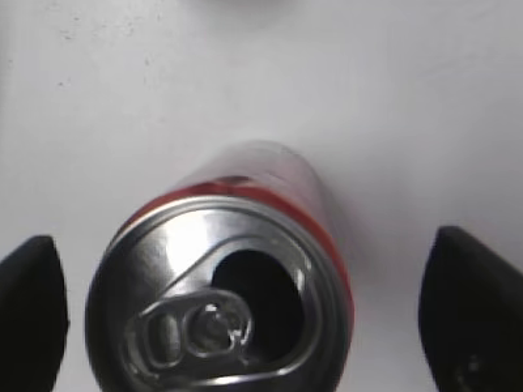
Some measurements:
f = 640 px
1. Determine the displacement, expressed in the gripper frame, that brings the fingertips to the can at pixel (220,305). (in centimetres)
left: 0.5; down: 0.6; forward: 0.2
